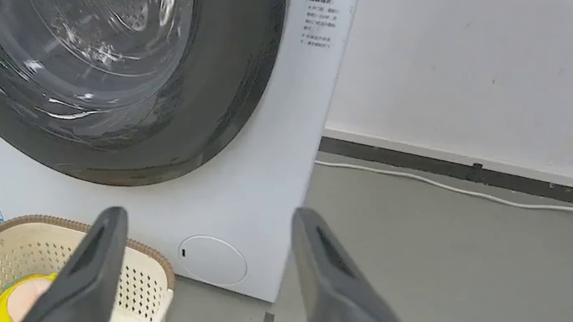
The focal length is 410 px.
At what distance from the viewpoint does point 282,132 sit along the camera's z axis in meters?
0.495

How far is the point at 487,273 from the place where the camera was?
0.870 m

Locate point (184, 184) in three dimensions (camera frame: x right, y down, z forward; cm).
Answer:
(-14.2, 3.1, 56.1)

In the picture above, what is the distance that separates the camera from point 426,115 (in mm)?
1056

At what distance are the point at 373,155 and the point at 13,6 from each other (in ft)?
2.853

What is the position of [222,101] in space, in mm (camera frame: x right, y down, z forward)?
(-68, -63, 437)

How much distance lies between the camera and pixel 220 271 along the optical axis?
0.648 m

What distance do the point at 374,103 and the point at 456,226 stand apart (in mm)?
333

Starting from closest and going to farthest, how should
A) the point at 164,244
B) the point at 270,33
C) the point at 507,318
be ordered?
the point at 270,33, the point at 164,244, the point at 507,318

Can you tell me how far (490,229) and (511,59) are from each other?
1.170ft

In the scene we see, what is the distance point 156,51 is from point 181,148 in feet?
0.406

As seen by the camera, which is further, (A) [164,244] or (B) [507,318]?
(B) [507,318]

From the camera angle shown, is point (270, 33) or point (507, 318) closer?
point (270, 33)

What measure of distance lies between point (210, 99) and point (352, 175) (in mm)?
694

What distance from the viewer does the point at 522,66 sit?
3.186 feet

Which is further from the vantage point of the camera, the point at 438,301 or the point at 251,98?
the point at 438,301

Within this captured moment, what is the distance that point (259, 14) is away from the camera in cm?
39.0

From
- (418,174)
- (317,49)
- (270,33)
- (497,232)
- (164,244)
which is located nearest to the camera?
(270,33)

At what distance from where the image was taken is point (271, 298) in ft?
2.189

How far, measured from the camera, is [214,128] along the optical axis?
17.82 inches

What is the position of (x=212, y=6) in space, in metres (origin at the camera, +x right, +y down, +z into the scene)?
(-0.072, -0.149, 0.404)

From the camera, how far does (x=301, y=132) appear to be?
1.611 feet

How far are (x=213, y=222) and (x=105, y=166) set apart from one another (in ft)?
0.577
